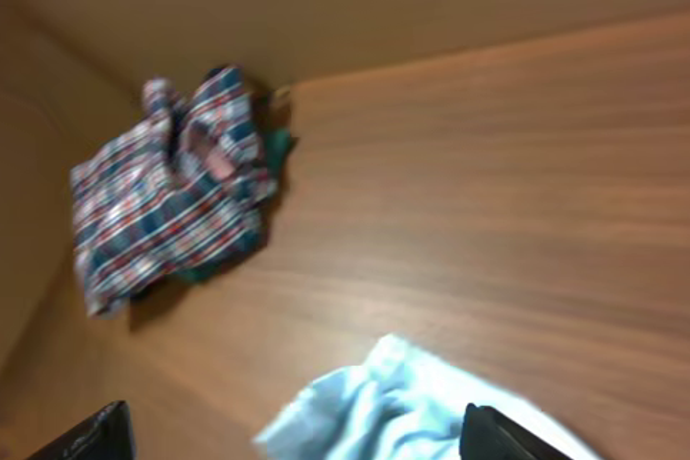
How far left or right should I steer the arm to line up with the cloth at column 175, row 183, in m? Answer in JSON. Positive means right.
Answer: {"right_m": -0.137}
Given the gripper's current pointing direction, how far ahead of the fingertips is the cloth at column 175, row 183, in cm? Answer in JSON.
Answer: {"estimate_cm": 38.1}
